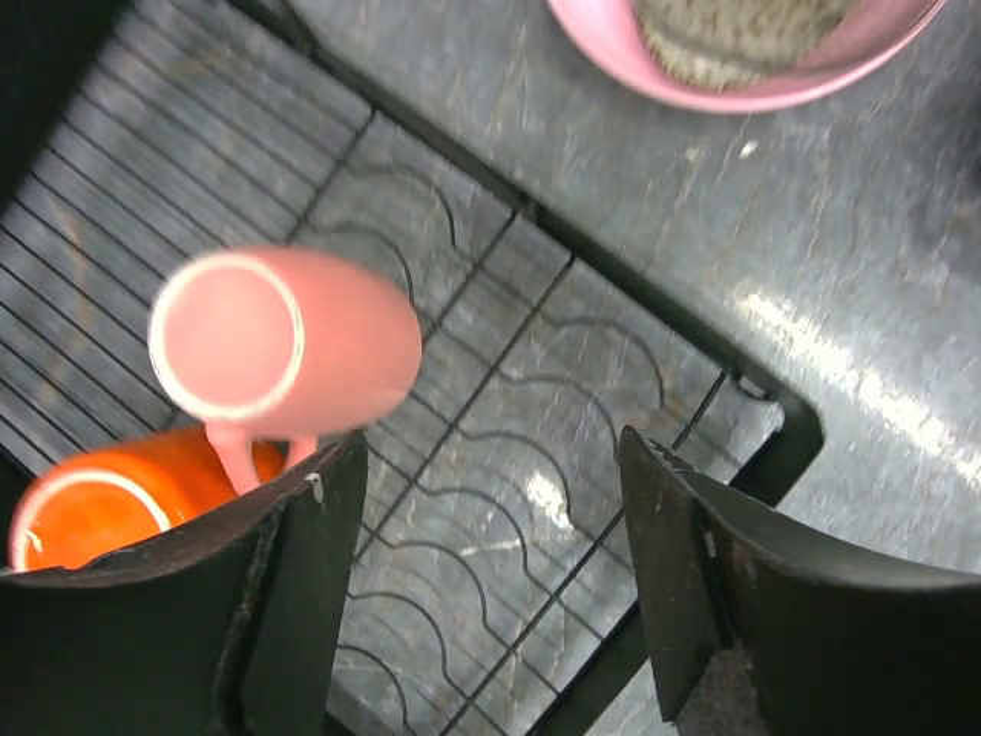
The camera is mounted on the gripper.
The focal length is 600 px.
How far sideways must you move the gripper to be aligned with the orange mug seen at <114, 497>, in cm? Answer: left: 14.7
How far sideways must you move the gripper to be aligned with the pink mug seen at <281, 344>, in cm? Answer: left: 7.1
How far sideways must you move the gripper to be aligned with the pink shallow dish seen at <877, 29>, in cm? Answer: right: 17.2
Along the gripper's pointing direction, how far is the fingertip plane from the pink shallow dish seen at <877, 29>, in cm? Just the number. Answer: 20.6
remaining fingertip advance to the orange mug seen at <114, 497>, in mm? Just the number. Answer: 28
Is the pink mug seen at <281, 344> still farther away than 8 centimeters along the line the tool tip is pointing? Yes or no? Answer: No
